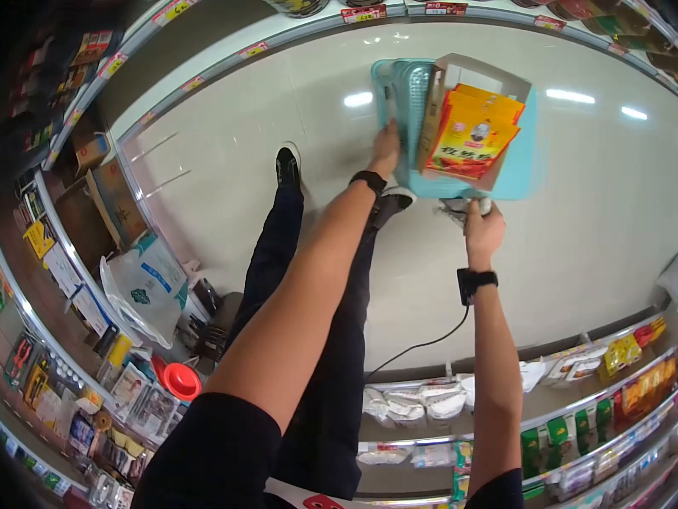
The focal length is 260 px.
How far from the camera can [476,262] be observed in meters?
0.37

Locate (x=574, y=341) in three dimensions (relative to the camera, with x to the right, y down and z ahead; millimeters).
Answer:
(1740, 632, 1252)

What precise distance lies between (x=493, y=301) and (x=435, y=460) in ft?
4.79

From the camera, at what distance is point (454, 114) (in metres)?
0.31

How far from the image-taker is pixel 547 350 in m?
1.26

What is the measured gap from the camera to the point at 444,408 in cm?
137.0

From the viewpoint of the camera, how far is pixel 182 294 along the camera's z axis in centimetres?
97.9

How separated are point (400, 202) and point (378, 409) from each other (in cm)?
133.7

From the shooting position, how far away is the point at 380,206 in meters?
0.40

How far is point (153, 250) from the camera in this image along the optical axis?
0.90 meters

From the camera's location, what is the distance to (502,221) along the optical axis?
388 millimetres

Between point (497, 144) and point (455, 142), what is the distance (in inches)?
2.93

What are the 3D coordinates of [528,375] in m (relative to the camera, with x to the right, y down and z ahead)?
(1.234, 0.785, 1.232)

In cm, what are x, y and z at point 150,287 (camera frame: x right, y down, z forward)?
(-73.3, 11.8, 80.6)

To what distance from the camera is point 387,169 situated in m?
0.41
